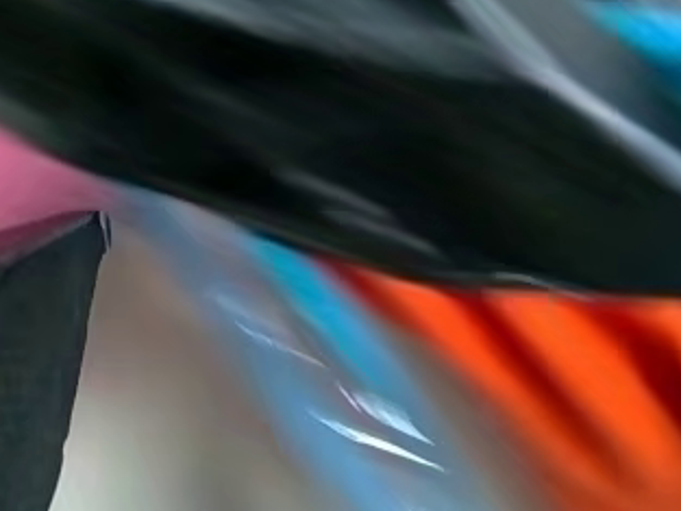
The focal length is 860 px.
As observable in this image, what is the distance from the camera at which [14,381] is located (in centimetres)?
7.3

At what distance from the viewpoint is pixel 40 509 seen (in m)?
0.083

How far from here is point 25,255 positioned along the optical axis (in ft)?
0.251

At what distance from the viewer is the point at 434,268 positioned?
0.205ft

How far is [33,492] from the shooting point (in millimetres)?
80

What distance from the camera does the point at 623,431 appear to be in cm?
9.4
